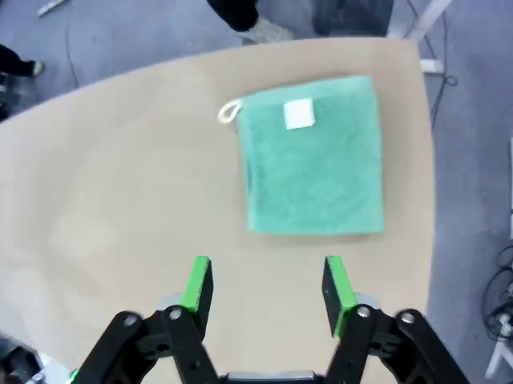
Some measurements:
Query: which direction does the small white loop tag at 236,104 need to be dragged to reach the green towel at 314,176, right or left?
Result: Right.
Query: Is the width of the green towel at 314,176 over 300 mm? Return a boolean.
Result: False
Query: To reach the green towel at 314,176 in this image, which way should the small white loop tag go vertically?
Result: Down.
